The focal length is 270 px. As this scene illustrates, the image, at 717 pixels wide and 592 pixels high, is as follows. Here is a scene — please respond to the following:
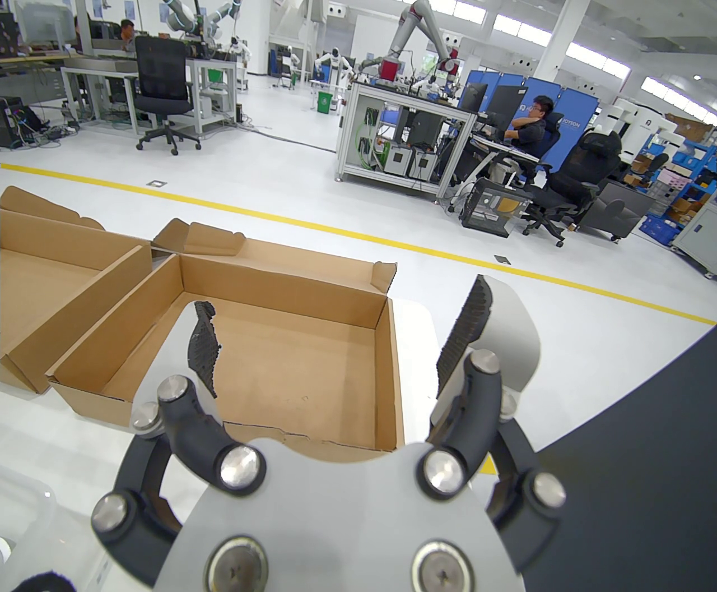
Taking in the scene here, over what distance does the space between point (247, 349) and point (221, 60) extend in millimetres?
4265

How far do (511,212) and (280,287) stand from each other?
8.882 feet

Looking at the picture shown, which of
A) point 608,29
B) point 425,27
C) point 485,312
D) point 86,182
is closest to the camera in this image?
point 485,312

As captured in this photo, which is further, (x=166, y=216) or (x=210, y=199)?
(x=210, y=199)

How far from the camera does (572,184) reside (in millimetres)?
2483

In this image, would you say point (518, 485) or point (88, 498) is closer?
point (518, 485)

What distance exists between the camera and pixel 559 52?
12.019ft

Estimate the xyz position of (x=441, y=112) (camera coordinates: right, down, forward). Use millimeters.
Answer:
(875, -1572, 2351)

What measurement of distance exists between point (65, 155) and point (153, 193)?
47.99 inches

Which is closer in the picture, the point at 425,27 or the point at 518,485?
the point at 518,485

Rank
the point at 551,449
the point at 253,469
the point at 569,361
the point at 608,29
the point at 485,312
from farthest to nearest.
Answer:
the point at 608,29, the point at 569,361, the point at 551,449, the point at 485,312, the point at 253,469

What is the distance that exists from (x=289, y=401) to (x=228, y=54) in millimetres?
4779

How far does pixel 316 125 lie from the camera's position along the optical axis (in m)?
4.263

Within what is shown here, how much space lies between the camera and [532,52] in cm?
492.3

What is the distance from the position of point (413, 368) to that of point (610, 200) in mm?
3939

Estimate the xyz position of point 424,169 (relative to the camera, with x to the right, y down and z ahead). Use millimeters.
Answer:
(784, -1157, 2613)

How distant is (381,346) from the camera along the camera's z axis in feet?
1.187

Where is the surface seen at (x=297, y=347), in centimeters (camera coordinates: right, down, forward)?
(-6.8, 8.6, 37.4)

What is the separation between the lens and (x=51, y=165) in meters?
2.082

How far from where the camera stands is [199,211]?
1.881m

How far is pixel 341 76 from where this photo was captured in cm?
545.1

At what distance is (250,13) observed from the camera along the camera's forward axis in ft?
16.967

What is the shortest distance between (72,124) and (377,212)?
351.0cm
